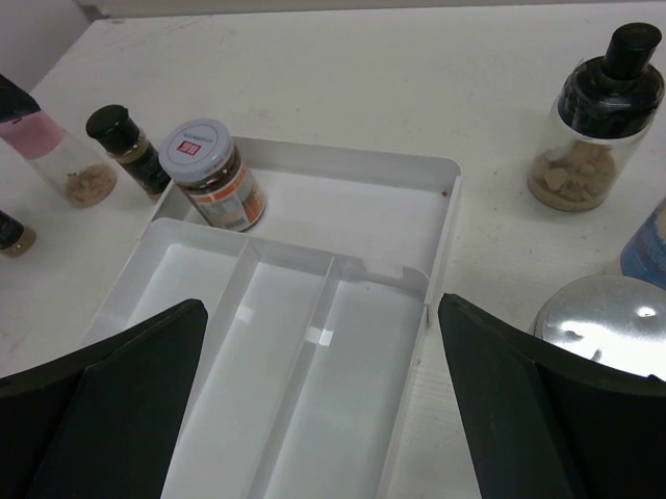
Input: What depth does the camera see the dark-capped bottle located at <13, 234> at, in inches?
Output: about 17.2 inches
Input: What's the camera depth reading for the small black-capped bottle located at <127, 149>, in inches?
Output: about 15.0 inches
Input: How far is the tray located at <343, 153> from me, looking through this camera, in inches?
Output: about 15.0 inches
Input: How far away from the viewer does the spot at pixel <245, 192> sit, in inches?
Output: about 14.4 inches
Input: please estimate depth for the spot at pixel <83, 106>
(in inches)
Output: about 22.7 inches
Input: How long would a straight line from the tray located at <343, 153> to the spot at pixel <574, 56> be, in inches?
Output: about 11.0 inches
Input: the spot at pixel <491, 321> or the spot at pixel <401, 71> nearer to camera
Output: the spot at pixel <491, 321>
